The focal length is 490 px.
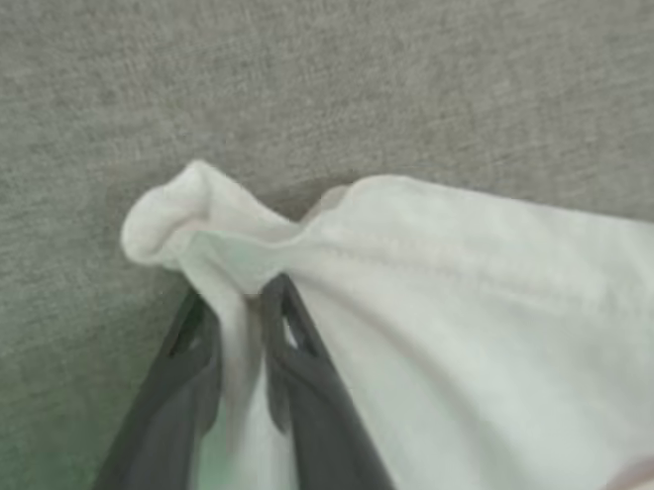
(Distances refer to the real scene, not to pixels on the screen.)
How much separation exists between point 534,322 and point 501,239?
0.021 meters

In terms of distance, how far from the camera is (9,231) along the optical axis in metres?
0.075

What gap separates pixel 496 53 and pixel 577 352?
6.9 centimetres

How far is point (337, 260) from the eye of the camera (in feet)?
0.329

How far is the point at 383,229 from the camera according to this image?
103 millimetres

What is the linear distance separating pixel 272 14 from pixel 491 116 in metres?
0.048

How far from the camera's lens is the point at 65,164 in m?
0.077

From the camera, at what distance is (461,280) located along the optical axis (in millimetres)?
112

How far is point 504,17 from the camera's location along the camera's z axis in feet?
0.338

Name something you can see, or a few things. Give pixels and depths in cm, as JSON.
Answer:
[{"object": "white sleeve", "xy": [533, 329], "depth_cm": 11.8}]

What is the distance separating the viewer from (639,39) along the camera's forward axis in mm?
115

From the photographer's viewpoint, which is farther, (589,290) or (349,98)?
(589,290)

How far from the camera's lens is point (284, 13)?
88 millimetres

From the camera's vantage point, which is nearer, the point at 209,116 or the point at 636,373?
the point at 209,116

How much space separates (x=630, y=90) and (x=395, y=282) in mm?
65

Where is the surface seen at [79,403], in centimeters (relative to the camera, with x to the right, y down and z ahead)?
(-4.6, 3.0, 8.3)

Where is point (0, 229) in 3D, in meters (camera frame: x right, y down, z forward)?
(-0.056, -0.003, 0.074)

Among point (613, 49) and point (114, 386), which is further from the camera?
point (613, 49)
